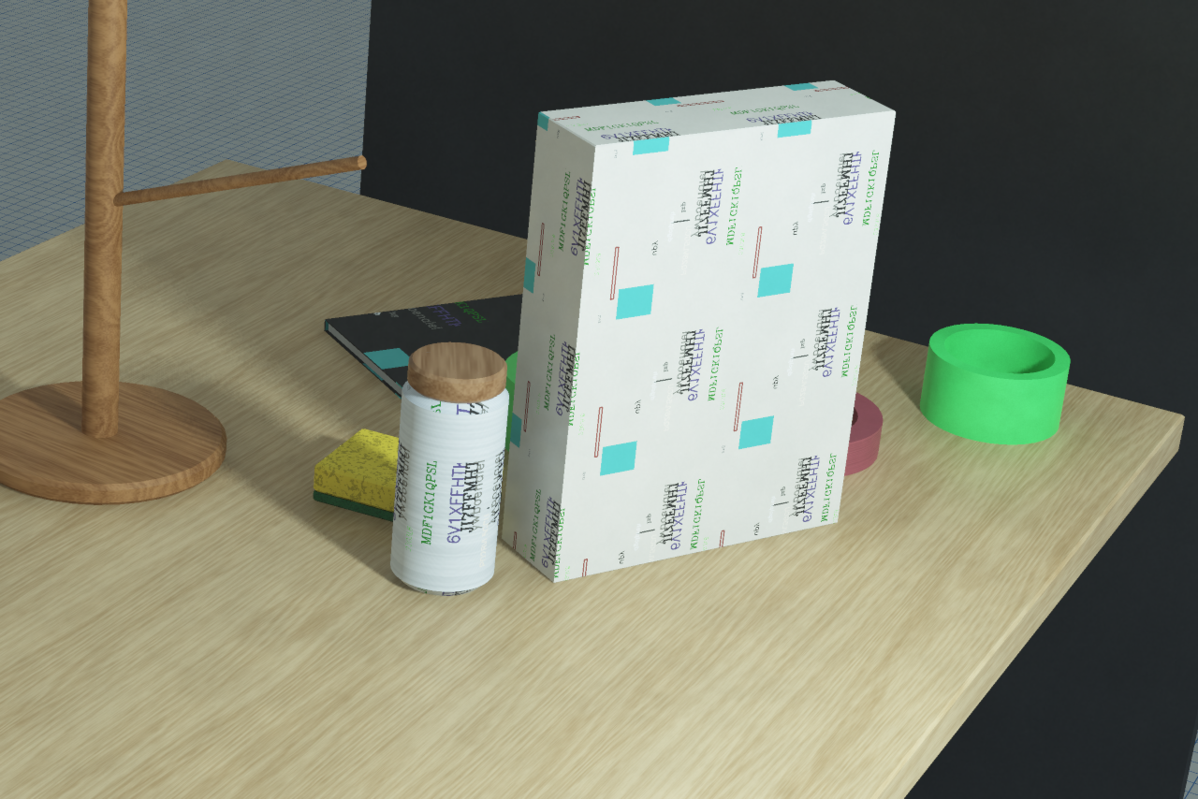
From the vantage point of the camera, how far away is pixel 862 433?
1778 millimetres

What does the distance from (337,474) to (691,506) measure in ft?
0.71

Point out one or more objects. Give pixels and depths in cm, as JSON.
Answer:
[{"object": "jar", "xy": [449, 468], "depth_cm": 153.5}]

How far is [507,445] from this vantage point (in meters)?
1.76

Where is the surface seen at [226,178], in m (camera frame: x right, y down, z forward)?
(-0.215, -0.128, 1.578)

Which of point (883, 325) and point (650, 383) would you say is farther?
point (883, 325)

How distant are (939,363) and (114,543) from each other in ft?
1.91

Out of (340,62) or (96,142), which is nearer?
(96,142)

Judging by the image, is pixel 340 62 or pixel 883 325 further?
pixel 340 62

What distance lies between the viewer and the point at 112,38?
5.209 ft

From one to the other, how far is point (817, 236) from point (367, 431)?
0.32m

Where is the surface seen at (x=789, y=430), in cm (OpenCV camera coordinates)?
(11.5, 1.9, 165.4)

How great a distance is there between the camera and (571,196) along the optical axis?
151.9 cm

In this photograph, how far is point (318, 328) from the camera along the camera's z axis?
75.40 inches

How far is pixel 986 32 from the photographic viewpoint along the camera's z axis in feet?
7.03

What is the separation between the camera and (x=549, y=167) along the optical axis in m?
1.53

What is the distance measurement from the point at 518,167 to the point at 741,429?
0.79 metres

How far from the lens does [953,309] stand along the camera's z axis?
223.4 cm
